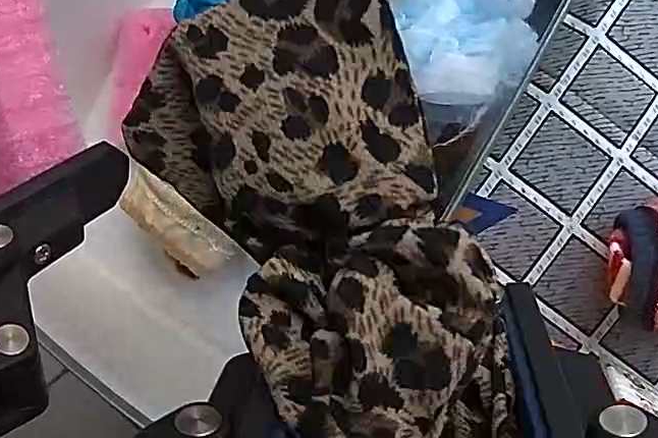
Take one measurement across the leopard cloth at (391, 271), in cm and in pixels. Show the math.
Actual size ~ 3.8 cm
Edge pixels: (238, 321), (478, 244)
Apparent size = sqrt((478 - 238)**2 + (321 - 244)**2) = 252 px
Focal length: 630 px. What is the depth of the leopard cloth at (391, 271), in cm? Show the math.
Depth = focal length * actual size / apparent size = 630 * 3.8 / 252 = 9.5 cm
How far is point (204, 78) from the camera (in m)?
0.10
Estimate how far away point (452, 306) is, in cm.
8.9
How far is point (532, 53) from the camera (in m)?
0.20
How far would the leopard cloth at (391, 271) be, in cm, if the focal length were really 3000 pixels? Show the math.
Depth = focal length * actual size / apparent size = 3000 * 3.8 / 252 = 45.2 cm
